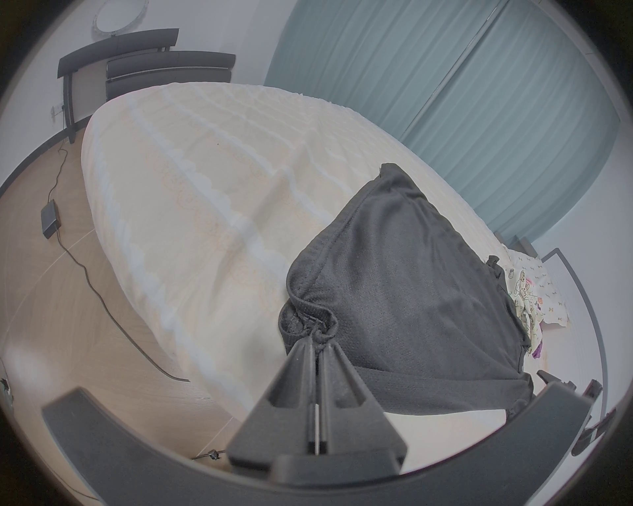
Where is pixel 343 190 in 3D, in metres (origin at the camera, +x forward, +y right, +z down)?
(0.212, 0.036, -0.081)

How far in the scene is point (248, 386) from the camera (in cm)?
7.3

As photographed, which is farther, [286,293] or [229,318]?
[286,293]

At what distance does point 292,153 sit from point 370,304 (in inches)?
7.66

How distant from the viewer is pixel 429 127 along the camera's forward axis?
1.04 meters

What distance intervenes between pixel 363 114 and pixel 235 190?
1709 millimetres

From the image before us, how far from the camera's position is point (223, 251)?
10.3cm

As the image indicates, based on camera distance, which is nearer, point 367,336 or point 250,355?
point 250,355

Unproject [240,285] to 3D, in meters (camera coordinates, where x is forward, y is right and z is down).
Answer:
(0.097, -0.045, 0.019)

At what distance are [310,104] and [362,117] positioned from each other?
0.71 m

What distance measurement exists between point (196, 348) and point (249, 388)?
0.121ft

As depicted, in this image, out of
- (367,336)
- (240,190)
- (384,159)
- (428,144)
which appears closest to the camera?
(367,336)

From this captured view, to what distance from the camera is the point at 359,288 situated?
0.418ft

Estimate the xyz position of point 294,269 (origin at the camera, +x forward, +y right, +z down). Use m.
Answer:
(0.114, -0.015, 0.011)

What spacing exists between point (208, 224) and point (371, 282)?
0.13 m

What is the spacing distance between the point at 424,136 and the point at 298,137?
58.28 inches

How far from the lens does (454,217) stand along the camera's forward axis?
433mm

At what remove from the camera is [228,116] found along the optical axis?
219 millimetres

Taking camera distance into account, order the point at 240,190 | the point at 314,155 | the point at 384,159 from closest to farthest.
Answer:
the point at 240,190
the point at 314,155
the point at 384,159

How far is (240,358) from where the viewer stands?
0.08 meters

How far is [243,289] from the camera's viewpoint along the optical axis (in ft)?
0.32

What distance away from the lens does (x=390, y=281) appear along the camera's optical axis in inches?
5.74

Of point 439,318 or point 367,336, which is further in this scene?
point 439,318
